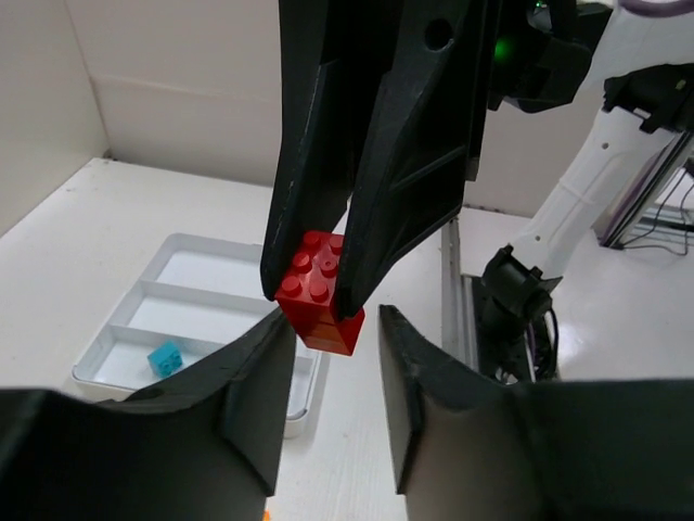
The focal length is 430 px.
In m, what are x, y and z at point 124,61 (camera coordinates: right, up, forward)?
(-0.400, 0.363, 0.743)

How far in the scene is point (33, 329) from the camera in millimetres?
542

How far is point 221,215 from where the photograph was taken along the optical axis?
0.745 m

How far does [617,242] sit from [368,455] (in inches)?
24.83

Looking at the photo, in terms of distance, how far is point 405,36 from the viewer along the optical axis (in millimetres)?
119

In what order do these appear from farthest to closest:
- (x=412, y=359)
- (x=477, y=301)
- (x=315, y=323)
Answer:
(x=477, y=301)
(x=315, y=323)
(x=412, y=359)

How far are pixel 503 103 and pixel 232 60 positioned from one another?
462mm

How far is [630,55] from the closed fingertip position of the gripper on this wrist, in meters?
0.297

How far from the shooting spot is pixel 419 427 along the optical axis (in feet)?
0.192

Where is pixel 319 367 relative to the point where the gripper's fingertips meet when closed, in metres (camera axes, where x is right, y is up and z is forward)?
(-0.034, -0.115, 0.403)

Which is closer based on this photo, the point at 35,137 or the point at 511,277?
the point at 511,277

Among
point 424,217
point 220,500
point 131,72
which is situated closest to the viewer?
point 220,500

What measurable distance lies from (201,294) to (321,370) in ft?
0.667

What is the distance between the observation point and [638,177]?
71.7 cm

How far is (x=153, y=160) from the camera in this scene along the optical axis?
2.874ft

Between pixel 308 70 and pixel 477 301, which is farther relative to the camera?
pixel 477 301

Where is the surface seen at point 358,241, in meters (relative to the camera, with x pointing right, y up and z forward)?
(0.002, 0.007, 0.113)

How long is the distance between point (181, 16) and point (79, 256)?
41.4 centimetres

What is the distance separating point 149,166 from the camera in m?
0.883

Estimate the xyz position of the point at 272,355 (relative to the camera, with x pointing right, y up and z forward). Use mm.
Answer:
(-20, -23, 108)

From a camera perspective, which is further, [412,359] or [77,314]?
[77,314]

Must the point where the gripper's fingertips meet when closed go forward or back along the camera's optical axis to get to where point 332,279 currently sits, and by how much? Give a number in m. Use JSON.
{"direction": "back", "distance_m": 0.034}

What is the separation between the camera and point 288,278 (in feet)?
0.379

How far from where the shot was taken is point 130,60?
74.2cm

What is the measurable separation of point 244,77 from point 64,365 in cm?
52.5

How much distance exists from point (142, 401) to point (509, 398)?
5.8cm

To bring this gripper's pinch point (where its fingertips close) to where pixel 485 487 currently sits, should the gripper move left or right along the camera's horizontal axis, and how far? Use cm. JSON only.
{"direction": "right", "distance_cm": 1.9}
